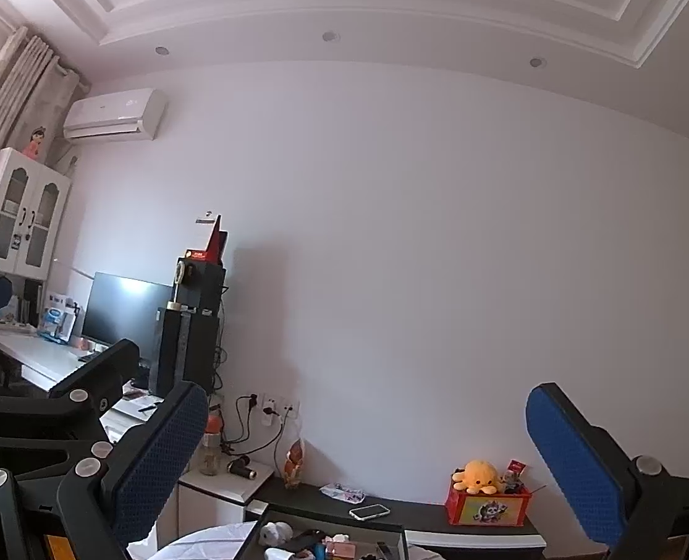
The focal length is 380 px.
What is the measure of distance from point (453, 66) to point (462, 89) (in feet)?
0.46

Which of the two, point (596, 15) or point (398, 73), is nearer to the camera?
point (596, 15)

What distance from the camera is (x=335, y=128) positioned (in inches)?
72.06

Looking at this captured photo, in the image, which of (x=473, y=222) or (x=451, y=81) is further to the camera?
(x=451, y=81)

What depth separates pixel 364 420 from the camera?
62.04 inches

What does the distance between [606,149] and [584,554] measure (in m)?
2.21

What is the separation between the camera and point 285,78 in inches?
75.93

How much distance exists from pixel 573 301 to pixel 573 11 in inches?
54.48

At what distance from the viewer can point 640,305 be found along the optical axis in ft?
4.91

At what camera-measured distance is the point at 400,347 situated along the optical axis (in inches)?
63.48

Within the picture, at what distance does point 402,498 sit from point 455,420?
431 millimetres

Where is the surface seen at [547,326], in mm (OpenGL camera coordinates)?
(915, -211, -1549)

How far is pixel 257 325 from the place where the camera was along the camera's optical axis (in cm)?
169.7

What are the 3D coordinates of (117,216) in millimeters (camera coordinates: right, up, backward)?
(-1320, 366, -1914)

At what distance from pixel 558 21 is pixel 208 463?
248.9cm

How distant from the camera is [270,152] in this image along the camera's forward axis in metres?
1.85

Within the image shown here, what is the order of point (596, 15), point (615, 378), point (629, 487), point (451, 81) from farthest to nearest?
point (451, 81), point (615, 378), point (596, 15), point (629, 487)

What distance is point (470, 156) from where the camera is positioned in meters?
1.72

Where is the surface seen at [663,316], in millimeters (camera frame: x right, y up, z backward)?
(1652, -193, -1466)

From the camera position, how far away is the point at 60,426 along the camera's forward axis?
88 mm

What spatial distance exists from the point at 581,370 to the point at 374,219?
121.0 cm

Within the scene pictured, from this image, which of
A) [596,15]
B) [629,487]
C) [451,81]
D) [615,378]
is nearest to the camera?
[629,487]

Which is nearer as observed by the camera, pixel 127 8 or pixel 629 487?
pixel 629 487
